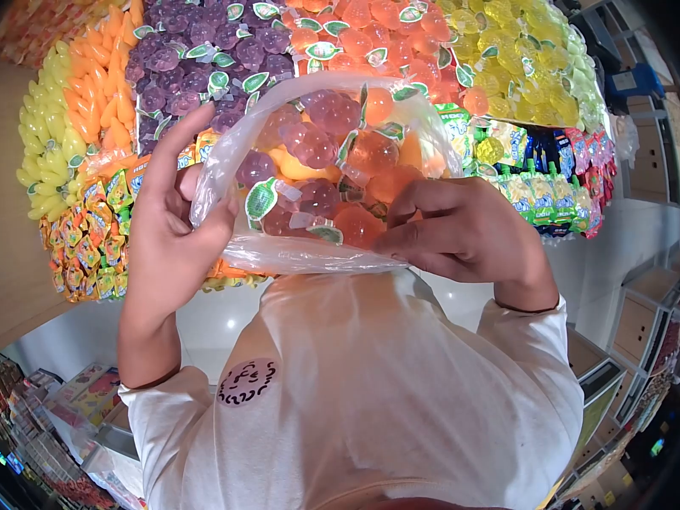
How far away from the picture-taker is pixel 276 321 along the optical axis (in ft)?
1.025

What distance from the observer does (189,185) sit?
0.155 m

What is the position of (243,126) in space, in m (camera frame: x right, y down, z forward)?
(-0.069, -0.095, 0.165)

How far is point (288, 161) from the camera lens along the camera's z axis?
0.254m

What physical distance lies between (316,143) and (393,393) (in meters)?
0.221

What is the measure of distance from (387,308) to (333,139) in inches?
7.20

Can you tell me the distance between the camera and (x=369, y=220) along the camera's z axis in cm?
21.7

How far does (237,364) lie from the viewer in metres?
0.270

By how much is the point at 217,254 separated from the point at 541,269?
0.884 ft

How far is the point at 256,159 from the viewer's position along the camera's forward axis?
0.232 meters

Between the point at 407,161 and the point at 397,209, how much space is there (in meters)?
0.116

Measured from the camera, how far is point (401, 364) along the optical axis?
0.689ft

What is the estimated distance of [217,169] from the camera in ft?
0.532

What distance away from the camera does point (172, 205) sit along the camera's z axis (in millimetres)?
143

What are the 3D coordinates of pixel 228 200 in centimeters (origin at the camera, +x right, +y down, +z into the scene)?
(-7.7, -3.8, 16.7)

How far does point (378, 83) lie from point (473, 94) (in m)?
0.210

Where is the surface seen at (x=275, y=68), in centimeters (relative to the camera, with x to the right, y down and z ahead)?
(-9.1, -28.4, 31.6)

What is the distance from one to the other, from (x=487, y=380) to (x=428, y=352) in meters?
0.063
